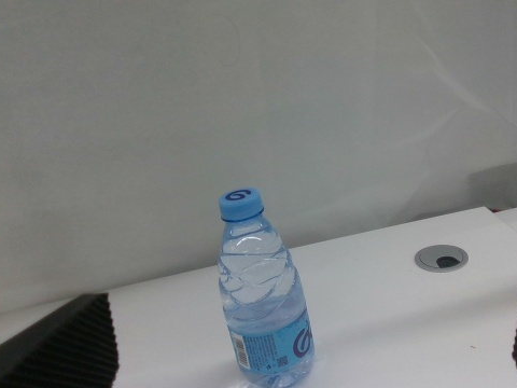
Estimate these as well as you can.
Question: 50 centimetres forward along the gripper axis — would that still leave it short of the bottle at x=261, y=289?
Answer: nope

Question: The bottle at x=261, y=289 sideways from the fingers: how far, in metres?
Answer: left by 0.035 metres

